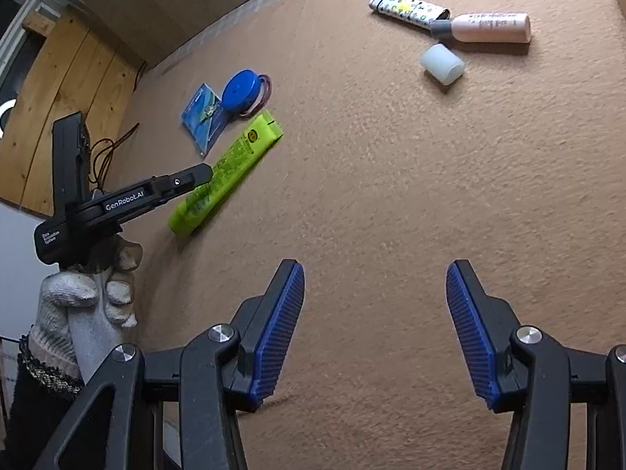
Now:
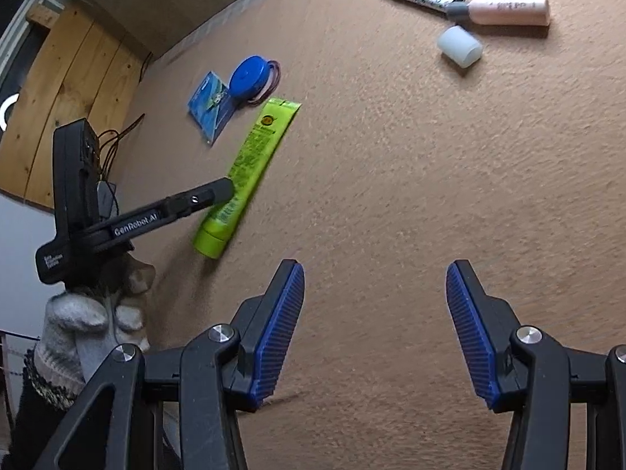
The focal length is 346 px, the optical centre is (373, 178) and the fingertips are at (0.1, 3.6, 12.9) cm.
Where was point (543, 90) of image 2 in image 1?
[521, 107]
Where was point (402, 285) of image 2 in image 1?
[386, 294]
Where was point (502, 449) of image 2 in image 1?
[491, 449]
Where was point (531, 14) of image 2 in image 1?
[511, 32]
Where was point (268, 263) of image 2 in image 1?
[259, 272]
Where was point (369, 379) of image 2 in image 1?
[355, 383]
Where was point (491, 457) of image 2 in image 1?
[472, 458]
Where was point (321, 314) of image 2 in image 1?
[309, 321]
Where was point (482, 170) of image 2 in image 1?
[461, 185]
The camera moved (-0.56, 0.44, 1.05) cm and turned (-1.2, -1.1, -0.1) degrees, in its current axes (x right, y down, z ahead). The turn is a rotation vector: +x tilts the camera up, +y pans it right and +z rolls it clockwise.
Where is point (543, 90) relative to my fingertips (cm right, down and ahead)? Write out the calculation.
Same point in image 1: (521, 107)
Lens distortion: too large to triangulate
Depth ≈ 18.2 cm
Right of the camera ≈ 10.0 cm
Down from the camera ≈ -5.2 cm
Offset = (right, down, depth) − fingertips = (10.0, -5.2, 18.2) − (0.1, 3.6, 12.9) = (9.9, -8.8, 5.3) cm
Between the fingers? no
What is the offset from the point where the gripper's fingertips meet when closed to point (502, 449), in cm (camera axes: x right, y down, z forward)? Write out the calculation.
Same point in image 1: (491, 449)
Lens distortion: too large to triangulate
Depth ≈ 12.9 cm
Right of the camera ≈ 6.7 cm
Down from the camera ≈ 14.1 cm
Offset = (right, down, depth) − fingertips = (6.7, 14.1, 12.9) − (0.1, 3.6, 12.9) = (6.6, 10.5, 0.0) cm
Between the fingers? no
